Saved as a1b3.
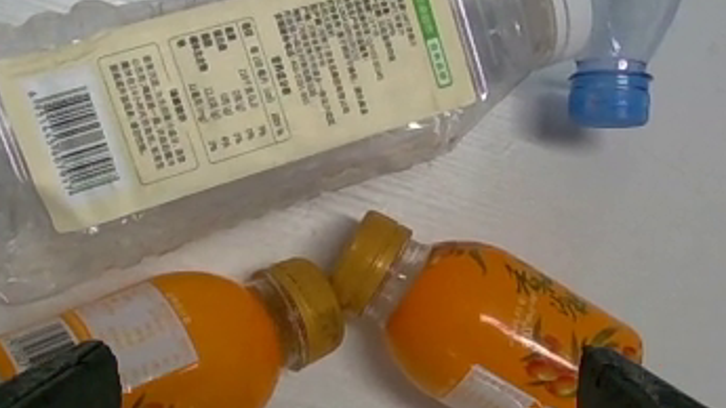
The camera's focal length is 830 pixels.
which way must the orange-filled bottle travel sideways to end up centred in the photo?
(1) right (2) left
2
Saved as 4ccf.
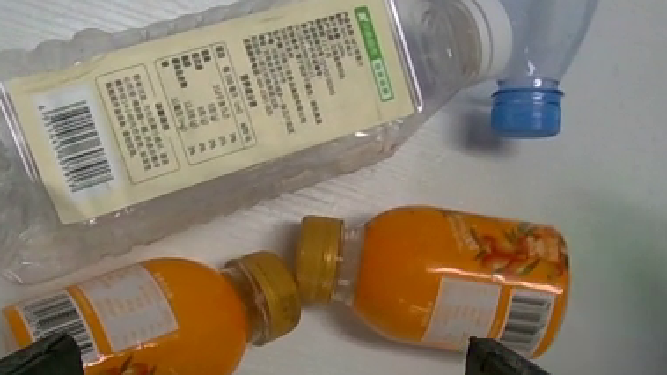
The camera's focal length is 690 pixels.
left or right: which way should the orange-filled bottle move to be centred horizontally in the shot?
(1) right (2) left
1
